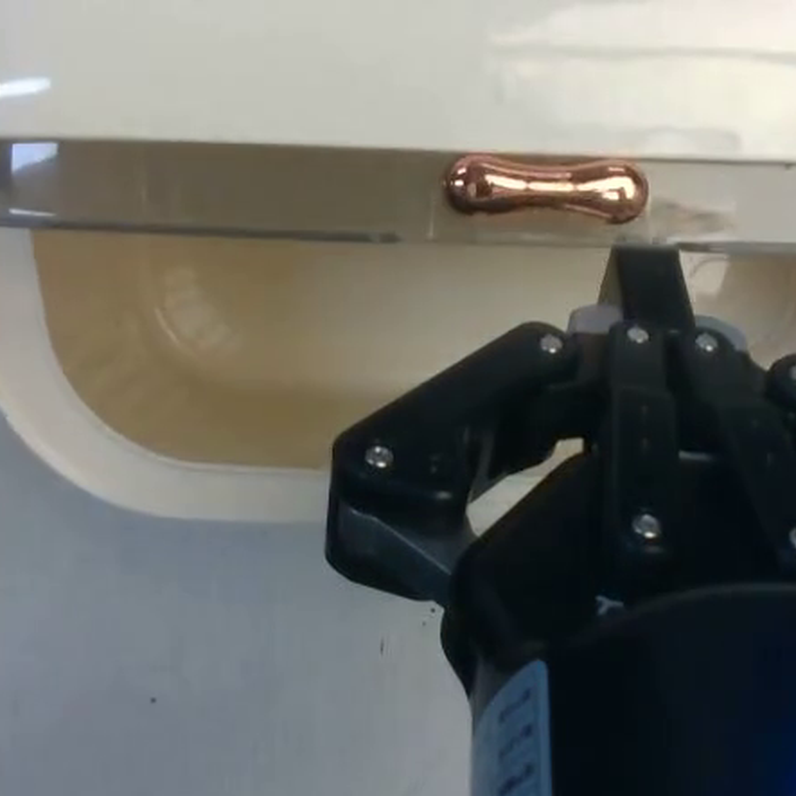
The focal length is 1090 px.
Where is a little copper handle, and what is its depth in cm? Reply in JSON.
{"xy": [608, 189], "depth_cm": 24.4}
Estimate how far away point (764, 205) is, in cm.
25.4
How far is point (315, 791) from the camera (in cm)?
56.2
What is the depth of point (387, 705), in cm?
55.1
